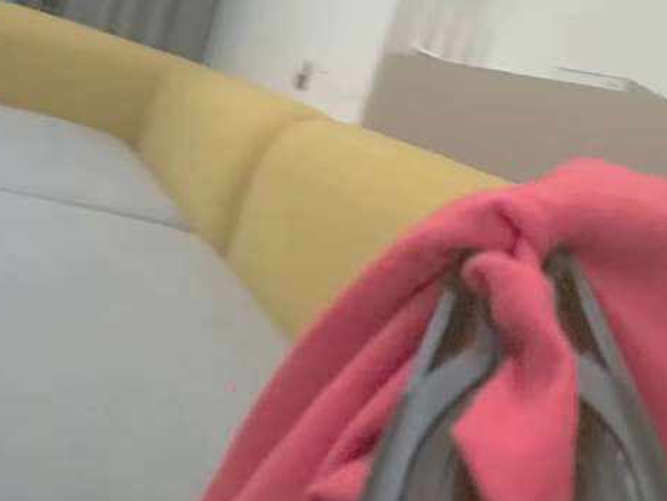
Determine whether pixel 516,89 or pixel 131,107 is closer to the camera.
Pixel 516,89
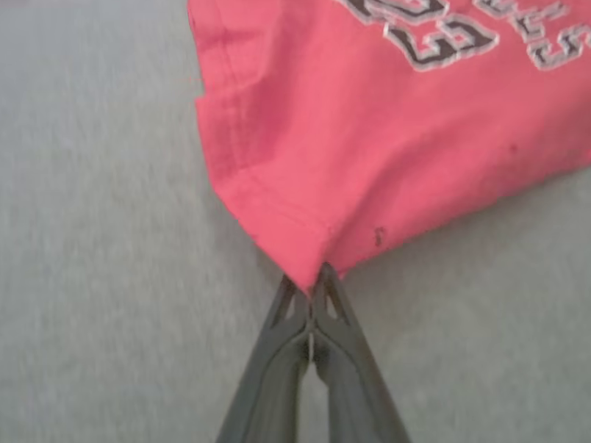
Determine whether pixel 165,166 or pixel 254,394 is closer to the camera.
Pixel 254,394
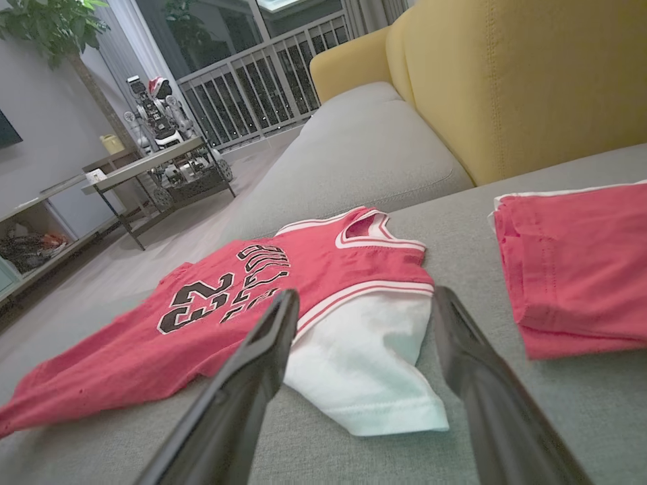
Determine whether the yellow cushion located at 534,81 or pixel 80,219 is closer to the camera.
The yellow cushion located at 534,81
